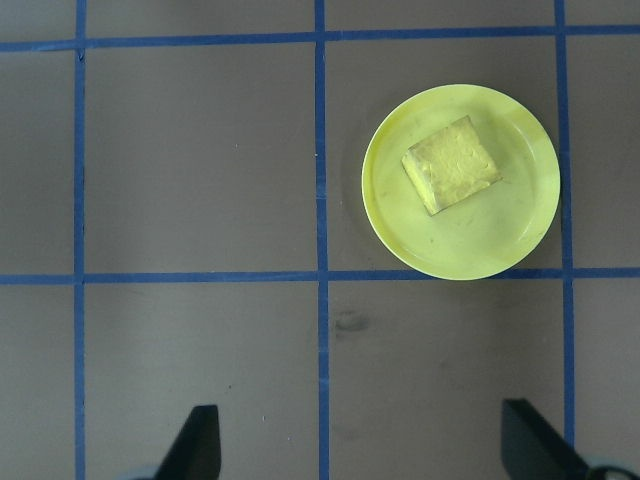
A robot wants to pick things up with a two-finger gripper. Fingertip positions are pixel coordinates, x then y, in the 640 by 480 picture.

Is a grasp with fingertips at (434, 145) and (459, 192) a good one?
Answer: No

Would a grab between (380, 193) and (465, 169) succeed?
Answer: No

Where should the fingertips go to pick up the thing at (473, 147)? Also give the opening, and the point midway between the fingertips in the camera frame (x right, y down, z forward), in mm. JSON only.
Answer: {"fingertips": [[425, 128], [468, 208]], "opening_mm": 86, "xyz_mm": [116, -67, 437]}

